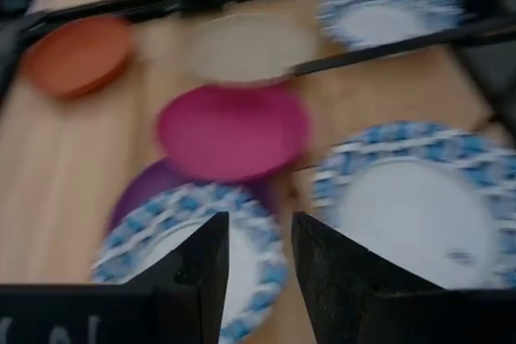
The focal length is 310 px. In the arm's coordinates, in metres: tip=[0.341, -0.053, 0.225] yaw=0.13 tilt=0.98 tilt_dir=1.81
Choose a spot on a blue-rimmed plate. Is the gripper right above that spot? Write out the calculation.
Blue-rimmed plate: at (157, 225)
Where the gripper would land: (285, 333)
Error right in the image ≈ -0.132 m
Error up in the image ≈ 0.107 m
Image right, in the arm's axes = (cos(yaw), sin(yaw)) = (cos(0.13), sin(0.13)) = (0.992, 0.130)
Image up, in the arm's axes = (-sin(yaw), cos(yaw)) = (-0.130, 0.992)
Move = error right × image right + error up × image up = -0.132 × (0.992, 0.130) + 0.107 × (-0.130, 0.992) = (-0.145, 0.089) m
New position = tip + move = (0.341, -0.053) + (-0.145, 0.089) = (0.196, 0.036) m
Length of the move = √((-0.145)² + 0.089²) = 0.170 m
Lined up (within 0.02 m)? 0.170 ≥ 0.02, so no
